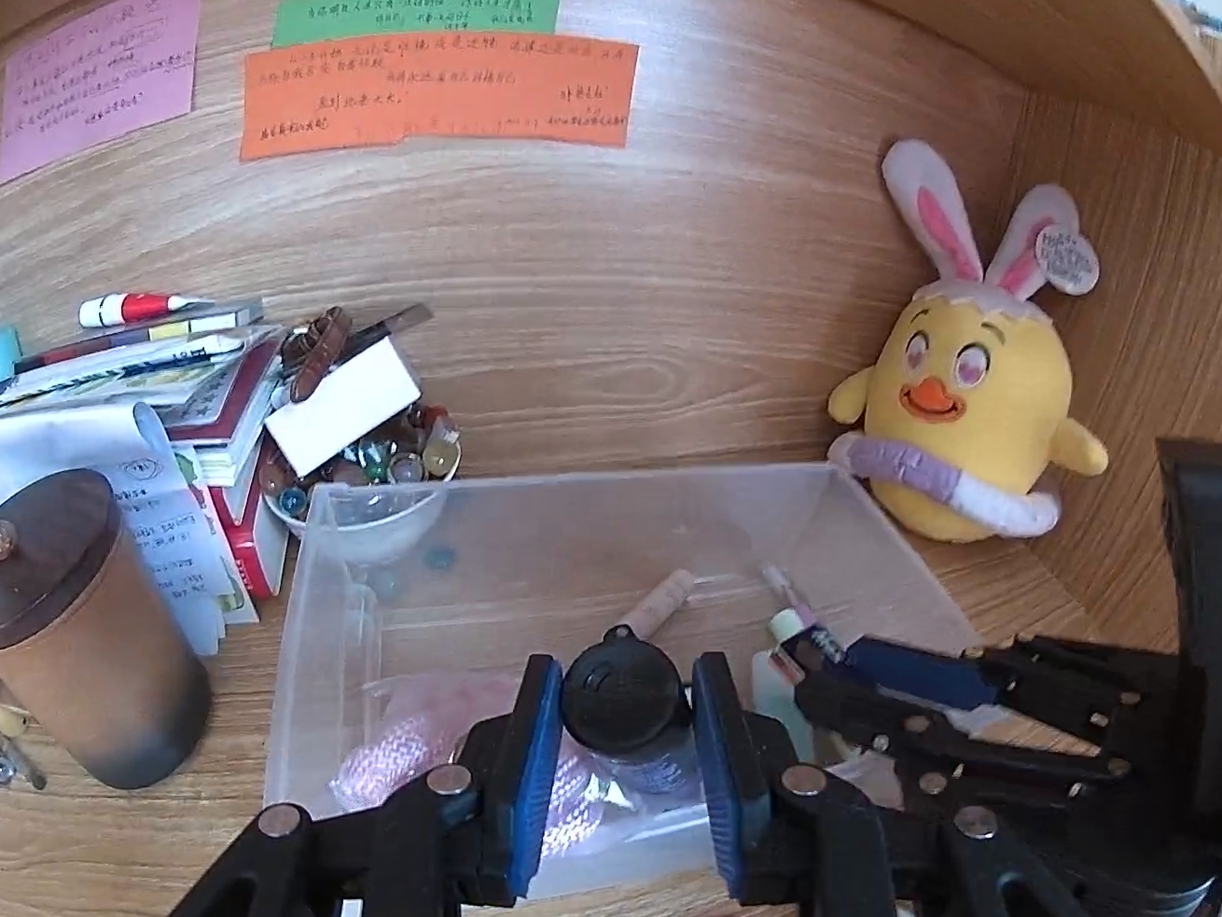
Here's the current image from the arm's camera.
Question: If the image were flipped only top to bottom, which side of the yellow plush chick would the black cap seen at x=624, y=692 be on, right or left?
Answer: left

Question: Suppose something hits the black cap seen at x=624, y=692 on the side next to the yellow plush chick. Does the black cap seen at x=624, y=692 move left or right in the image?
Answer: left

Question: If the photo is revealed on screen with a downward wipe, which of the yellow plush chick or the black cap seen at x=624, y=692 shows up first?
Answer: the yellow plush chick

